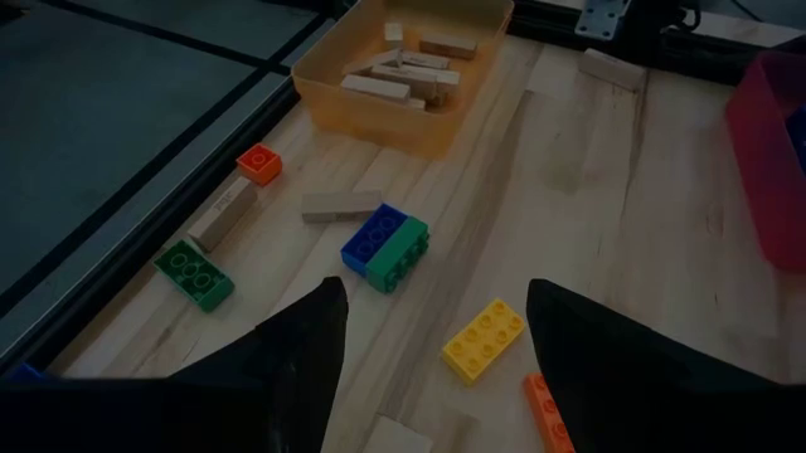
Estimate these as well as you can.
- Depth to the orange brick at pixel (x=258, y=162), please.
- about 411 mm
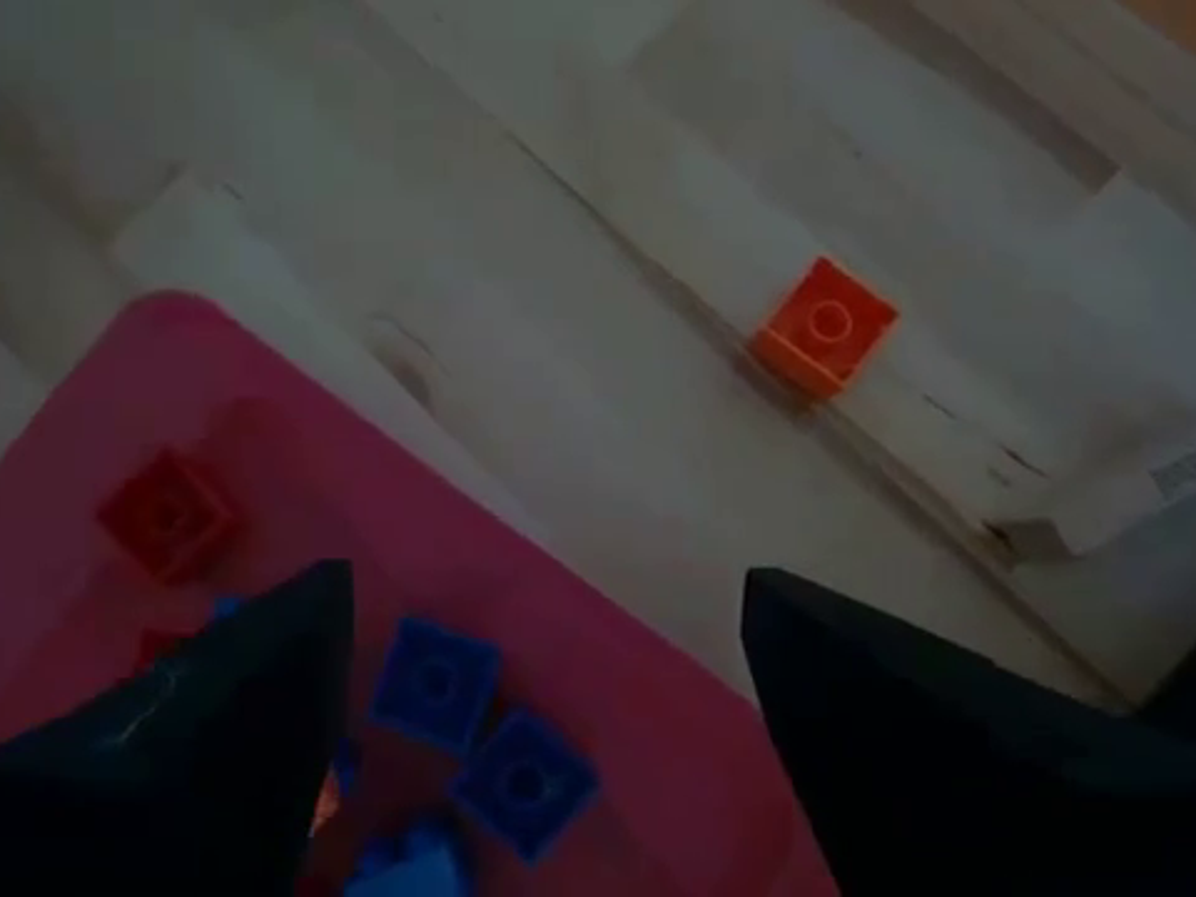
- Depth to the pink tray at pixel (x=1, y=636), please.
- about 272 mm
